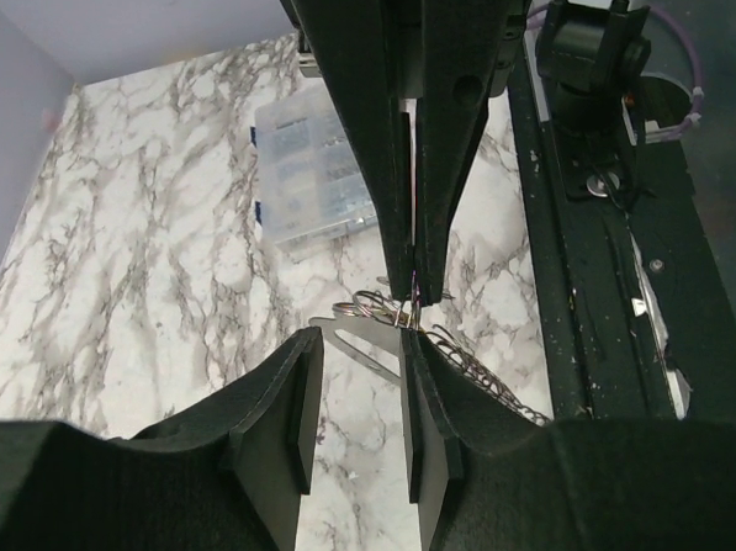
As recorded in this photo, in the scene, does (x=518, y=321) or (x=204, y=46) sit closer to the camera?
(x=518, y=321)

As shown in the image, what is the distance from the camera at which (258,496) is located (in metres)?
0.09

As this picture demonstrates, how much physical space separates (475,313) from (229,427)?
399 mm

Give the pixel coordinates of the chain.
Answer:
[490, 374]

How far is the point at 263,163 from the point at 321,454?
0.33m

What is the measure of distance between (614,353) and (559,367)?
4.8cm

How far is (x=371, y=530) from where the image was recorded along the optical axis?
40.1cm

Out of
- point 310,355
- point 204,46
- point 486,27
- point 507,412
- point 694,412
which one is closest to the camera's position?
point 507,412

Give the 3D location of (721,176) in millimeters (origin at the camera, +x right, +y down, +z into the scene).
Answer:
(337, -94, 446)

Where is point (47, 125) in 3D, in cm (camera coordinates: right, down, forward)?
(-52.6, -24.7, 80.3)

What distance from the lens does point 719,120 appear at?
472 millimetres

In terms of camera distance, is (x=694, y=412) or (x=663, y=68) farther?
(x=663, y=68)

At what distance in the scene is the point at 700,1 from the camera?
54.4cm

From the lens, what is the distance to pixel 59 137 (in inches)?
31.08

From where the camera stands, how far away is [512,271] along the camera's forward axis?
467 millimetres

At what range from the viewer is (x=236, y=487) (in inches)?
2.87

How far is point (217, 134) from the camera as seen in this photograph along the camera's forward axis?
679 millimetres

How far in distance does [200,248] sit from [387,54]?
20.44 inches
